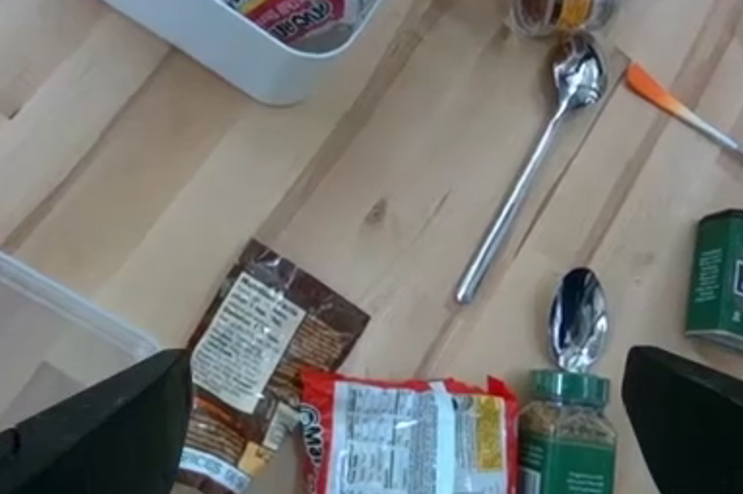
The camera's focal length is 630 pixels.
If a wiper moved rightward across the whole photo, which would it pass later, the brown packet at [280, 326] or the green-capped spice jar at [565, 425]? the green-capped spice jar
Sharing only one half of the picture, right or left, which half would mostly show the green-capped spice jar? right
